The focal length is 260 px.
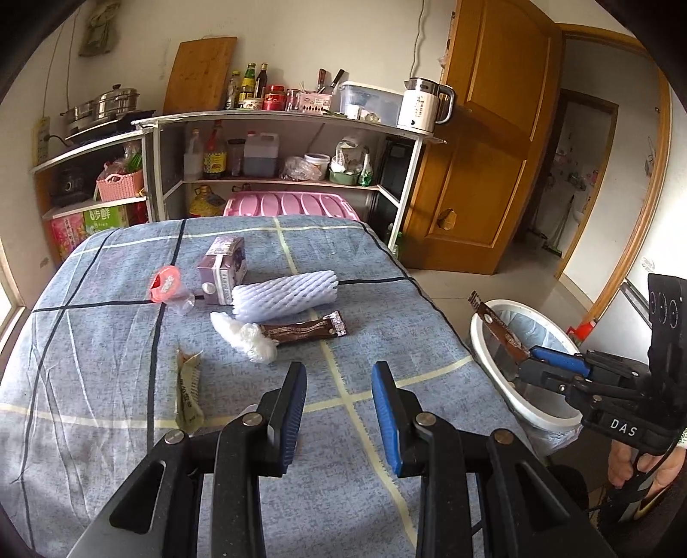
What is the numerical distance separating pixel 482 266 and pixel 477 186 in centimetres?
56.9

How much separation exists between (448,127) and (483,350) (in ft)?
3.714

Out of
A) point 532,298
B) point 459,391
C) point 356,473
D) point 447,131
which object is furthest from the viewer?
point 532,298

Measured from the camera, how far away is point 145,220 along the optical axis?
0.958 metres

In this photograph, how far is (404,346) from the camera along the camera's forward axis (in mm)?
271

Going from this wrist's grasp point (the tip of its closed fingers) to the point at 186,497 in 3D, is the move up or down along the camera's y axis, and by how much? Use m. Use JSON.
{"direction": "down", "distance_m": 0.018}

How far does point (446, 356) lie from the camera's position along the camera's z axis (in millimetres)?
273

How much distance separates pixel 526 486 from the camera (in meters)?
0.045

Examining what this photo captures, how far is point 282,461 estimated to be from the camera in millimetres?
66

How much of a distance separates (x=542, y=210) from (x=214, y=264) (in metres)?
3.495

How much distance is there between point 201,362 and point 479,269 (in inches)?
67.36

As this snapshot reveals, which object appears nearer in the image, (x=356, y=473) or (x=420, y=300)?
(x=356, y=473)

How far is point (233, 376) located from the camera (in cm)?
21.1

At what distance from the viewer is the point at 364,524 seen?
12.9cm

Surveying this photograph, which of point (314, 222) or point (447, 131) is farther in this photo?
point (447, 131)

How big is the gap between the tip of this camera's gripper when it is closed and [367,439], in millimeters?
97

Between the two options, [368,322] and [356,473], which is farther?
[368,322]

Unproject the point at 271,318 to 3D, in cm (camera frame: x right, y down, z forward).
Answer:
(-6.9, 1.8, 25.9)

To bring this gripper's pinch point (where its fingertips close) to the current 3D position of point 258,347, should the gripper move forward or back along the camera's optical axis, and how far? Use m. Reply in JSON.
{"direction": "forward", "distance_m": 0.082}

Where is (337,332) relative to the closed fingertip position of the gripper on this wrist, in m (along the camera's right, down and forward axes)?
(-0.003, -0.002, 0.137)

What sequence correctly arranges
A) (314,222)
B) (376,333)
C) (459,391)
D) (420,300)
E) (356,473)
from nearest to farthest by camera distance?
(356,473)
(459,391)
(376,333)
(420,300)
(314,222)

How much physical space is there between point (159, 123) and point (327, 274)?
93.3 centimetres

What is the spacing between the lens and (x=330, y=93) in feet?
3.298

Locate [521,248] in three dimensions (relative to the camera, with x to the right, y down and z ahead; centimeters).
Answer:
(192.9, -55.8, 230.6)

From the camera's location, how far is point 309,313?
11.12 inches

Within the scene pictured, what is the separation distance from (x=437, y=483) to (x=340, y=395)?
173 millimetres

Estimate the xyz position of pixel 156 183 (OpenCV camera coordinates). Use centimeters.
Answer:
(-69.8, -44.5, 74.8)
